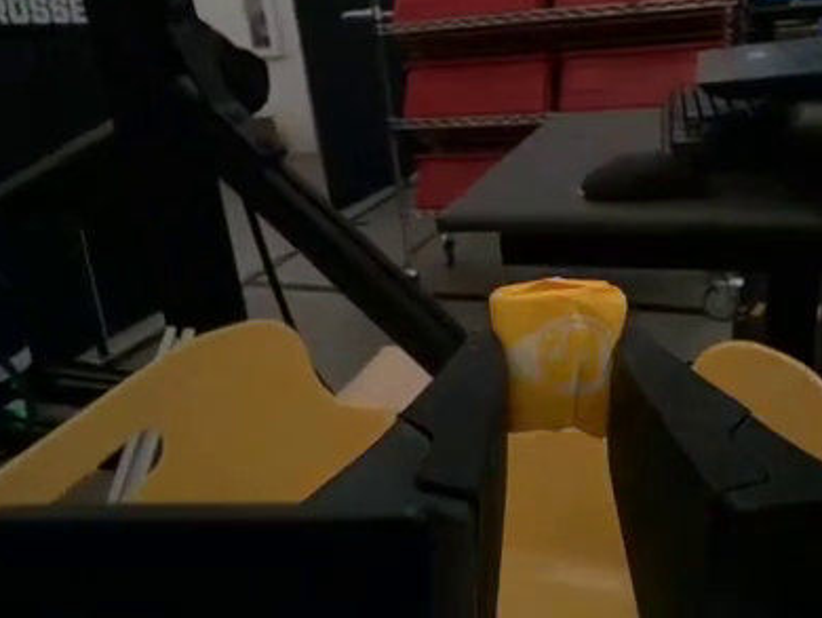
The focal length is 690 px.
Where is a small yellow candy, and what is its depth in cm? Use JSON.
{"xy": [559, 315], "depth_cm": 9.8}
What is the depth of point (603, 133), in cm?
92.8
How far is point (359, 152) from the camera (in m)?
3.359
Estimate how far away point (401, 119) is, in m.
2.276
